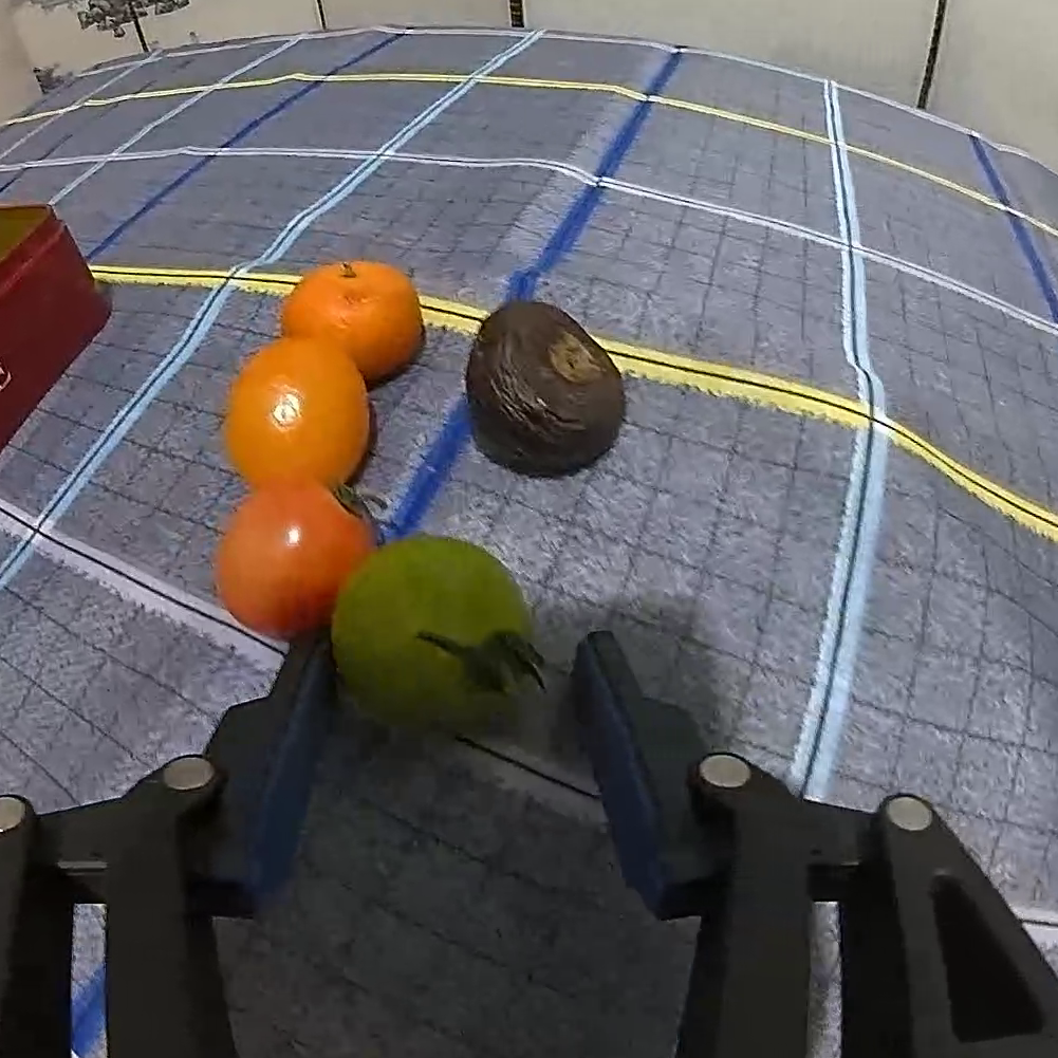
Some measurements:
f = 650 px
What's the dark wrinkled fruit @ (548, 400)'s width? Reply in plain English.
From the image, the width of the dark wrinkled fruit @ (548, 400) is estimated at 3.6 cm.
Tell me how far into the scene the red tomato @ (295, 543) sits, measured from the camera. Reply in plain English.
From where the picture was taken, the red tomato @ (295, 543) is about 11.7 cm away.
